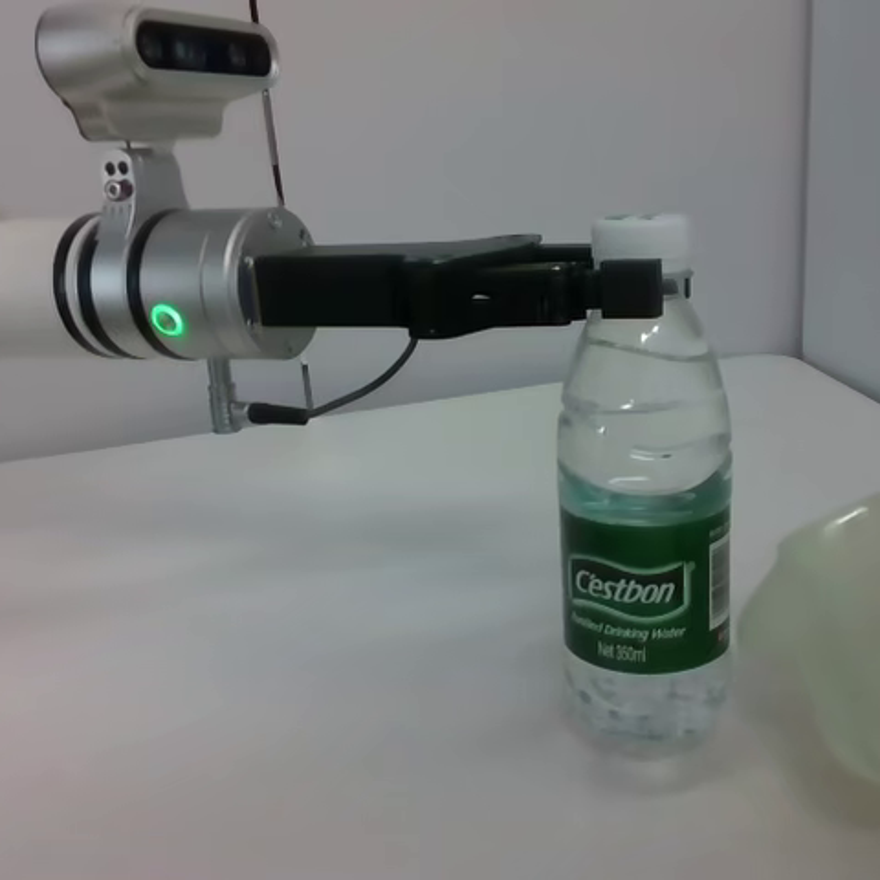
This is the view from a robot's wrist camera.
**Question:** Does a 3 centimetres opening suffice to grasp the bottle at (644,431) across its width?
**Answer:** no

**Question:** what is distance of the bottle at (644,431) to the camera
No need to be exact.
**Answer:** The camera is 0.34 metres from the bottle at (644,431).

